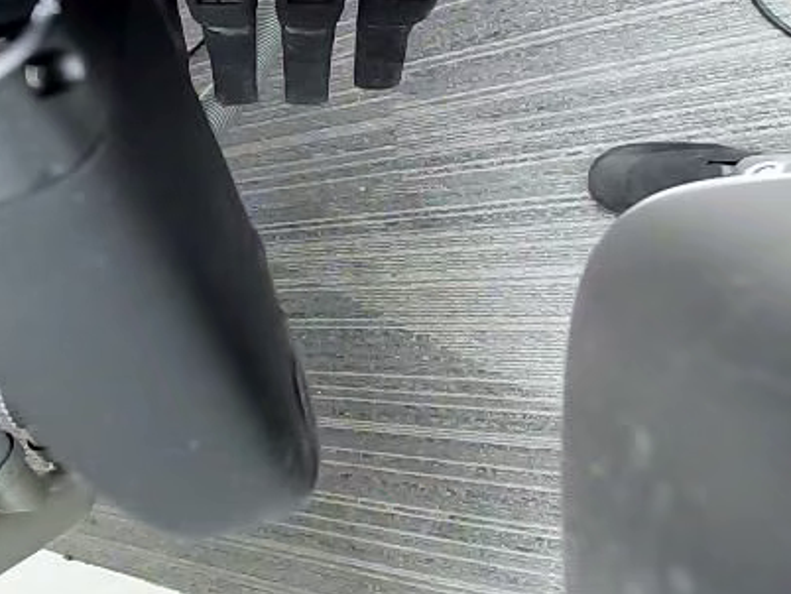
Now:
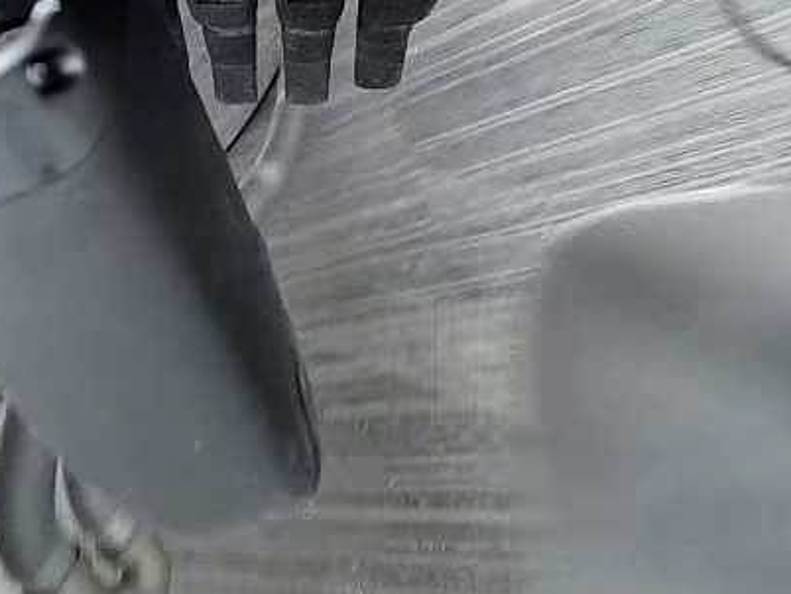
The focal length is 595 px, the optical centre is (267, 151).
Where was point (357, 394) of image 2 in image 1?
[299, 305]
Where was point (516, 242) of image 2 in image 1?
[478, 176]
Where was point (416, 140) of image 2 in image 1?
hidden
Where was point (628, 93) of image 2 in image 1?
[616, 38]
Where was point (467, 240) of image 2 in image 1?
[429, 169]
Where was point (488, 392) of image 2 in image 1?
[427, 314]
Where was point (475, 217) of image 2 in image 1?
[441, 147]
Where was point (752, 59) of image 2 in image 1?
[745, 19]
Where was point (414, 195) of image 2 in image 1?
[383, 118]
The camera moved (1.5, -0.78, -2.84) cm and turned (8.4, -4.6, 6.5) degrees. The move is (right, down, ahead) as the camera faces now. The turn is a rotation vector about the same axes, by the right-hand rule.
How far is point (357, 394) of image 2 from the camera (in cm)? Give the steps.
Match in image 1: (299, 305)
Lens distortion: small
Corrected for the turn = (299, 305) rotated by (-8.4, 4.6, -6.5) degrees = (374, 396)
Disparity in x = 374 − 357 = 17 px
Pixels from centre = 374 − 267 = 107 px
Depth = (focal length × move right − pixels from centre × move ahead) / disparity = (595 × 1.5 − 107 × (-2.84)) / 17 = (892.5 − (-303.88)) / 17 = 1196.38 / 17 = 70.4 cm
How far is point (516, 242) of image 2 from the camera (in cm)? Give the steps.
Match in image 1: (478, 176)
Lens distortion: small
Corrected for the turn = (478, 176) rotated by (-8.4, 4.6, -6.5) degrees = (544, 238)
Disparity in x = 544 − 516 = 28 px
Pixels from centre = 544 − 267 = 277 px
Depth = (focal length × move right − pixels from centre × move ahead) / disparity = (595 × 1.5 − 277 × (-2.84)) / 28 = (892.5 − (-786.68)) / 28 = 1679.18 / 28 = 60.0 cm
